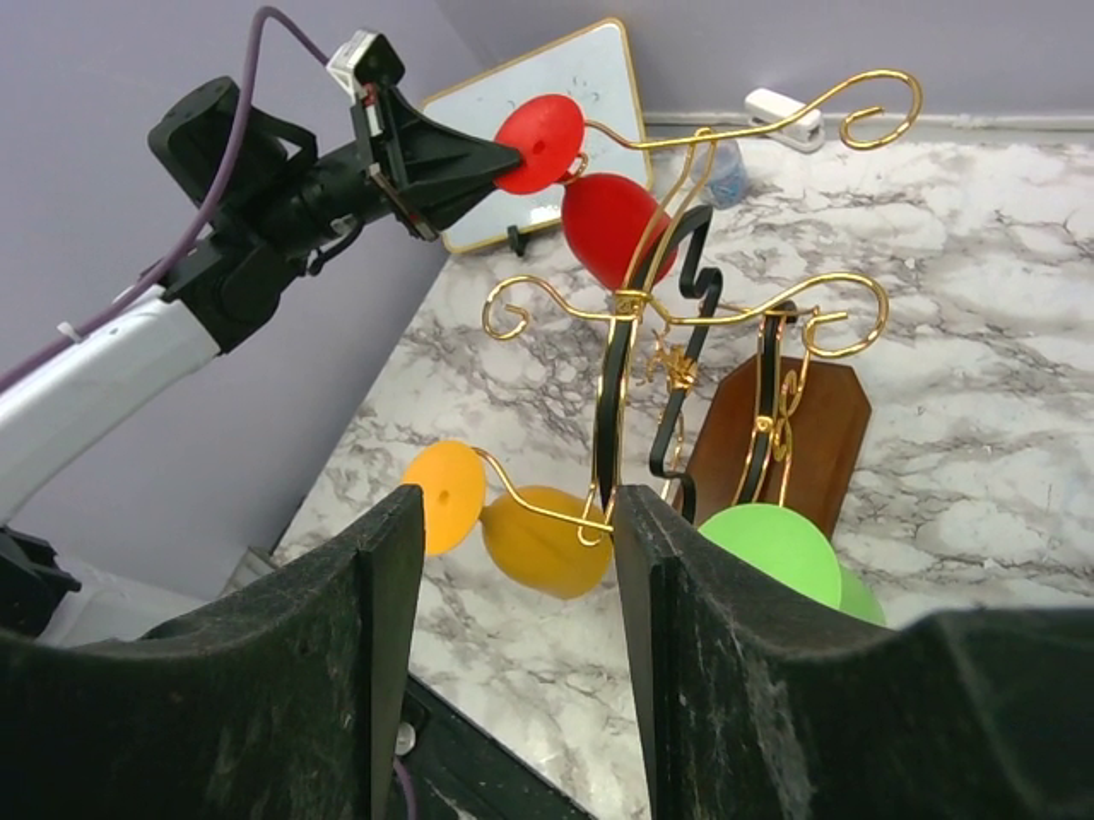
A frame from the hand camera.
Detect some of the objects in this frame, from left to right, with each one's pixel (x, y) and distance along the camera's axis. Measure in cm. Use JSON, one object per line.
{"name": "orange round object", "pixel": [452, 479], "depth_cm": 43.4}
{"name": "gold metal rack", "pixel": [503, 322], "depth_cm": 84.7}
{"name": "whiteboard", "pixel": [592, 65], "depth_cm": 79.5}
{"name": "clear plastic cup", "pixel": [727, 185], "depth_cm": 72.5}
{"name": "green round object", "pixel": [775, 540], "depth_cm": 31.1}
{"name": "brown wooden board", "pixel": [829, 422], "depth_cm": 57.4}
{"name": "green round object", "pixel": [858, 602], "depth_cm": 30.1}

